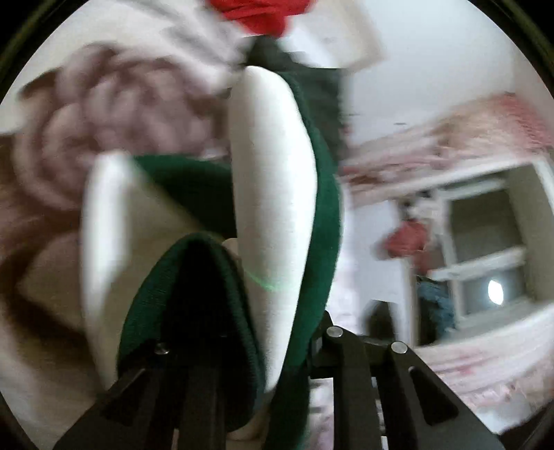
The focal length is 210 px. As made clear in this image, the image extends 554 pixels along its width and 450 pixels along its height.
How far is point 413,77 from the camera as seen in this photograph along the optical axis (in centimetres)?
107.9

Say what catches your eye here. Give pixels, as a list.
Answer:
- dark green garment (322, 208)
- red cloth (263, 14)
- blanket (104, 104)

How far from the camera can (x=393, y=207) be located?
61.05 inches

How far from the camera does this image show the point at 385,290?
142.2cm

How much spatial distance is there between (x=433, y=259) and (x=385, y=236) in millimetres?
481

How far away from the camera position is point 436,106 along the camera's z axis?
48.58 inches

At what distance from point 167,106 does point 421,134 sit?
6.122 feet

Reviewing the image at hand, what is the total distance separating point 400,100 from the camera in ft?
4.370

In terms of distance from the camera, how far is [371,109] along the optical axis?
1506 mm

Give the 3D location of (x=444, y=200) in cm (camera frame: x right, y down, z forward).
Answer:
(146.4, -31.4, 149.8)

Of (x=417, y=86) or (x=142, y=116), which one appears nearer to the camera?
(x=142, y=116)

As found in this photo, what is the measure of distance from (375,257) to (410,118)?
1.306 metres

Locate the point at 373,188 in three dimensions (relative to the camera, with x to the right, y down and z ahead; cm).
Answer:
(70.5, -36.7, 152.5)

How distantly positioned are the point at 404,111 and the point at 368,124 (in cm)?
37.5

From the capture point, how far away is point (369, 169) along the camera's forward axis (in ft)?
5.222

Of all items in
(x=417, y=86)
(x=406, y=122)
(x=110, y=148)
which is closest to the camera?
(x=110, y=148)

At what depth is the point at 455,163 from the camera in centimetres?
110.9

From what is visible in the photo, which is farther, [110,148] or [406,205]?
[406,205]
